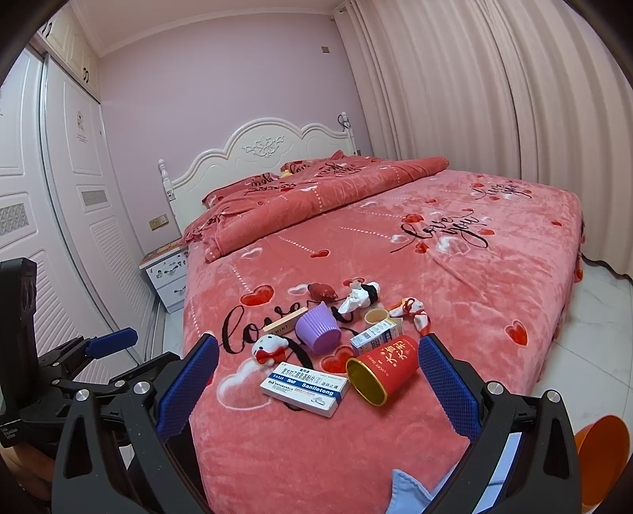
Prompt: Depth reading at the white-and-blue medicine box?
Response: 29.1 centimetres.

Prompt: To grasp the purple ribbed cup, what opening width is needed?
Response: 6.4 centimetres.

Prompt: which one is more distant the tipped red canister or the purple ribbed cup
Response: The purple ribbed cup.

